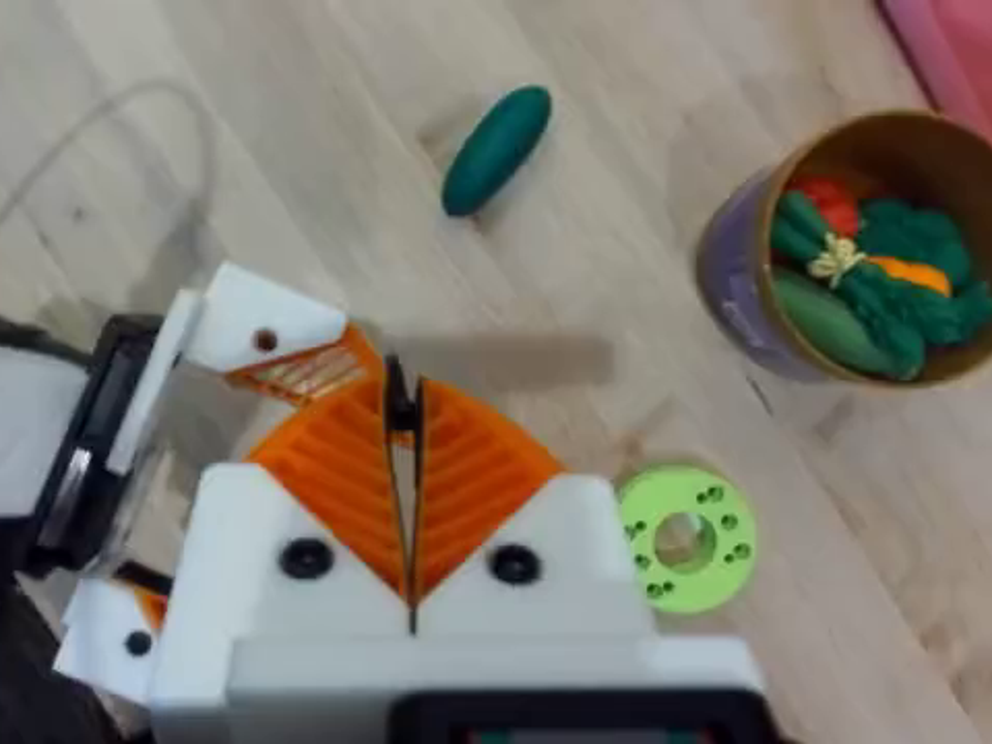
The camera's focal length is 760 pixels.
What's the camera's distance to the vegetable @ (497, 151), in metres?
0.436 m.
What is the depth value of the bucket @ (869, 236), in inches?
16.0 in.
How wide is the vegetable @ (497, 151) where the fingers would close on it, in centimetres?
3.4 cm.
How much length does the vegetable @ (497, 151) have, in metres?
0.092 m.
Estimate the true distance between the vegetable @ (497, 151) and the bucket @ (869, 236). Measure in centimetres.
20.5 cm.
